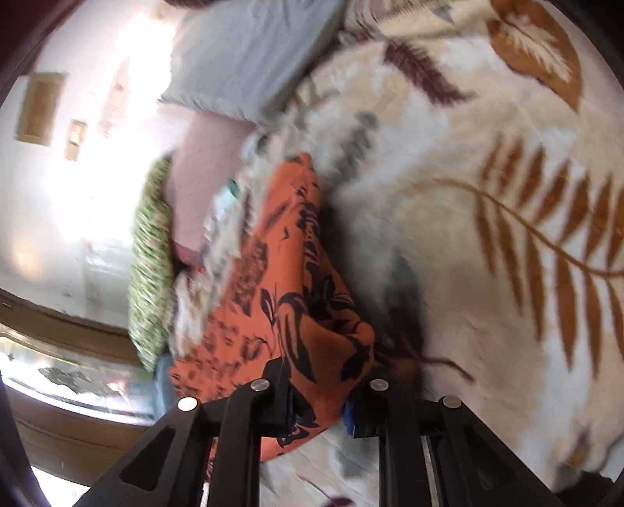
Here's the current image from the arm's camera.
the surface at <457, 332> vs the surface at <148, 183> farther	surface at <148, 183>
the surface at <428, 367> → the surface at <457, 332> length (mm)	27
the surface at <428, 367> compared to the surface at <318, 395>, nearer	surface at <318, 395>
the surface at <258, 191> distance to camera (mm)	418
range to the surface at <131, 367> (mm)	1027
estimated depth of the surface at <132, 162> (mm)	658
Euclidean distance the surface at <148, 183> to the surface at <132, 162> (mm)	265
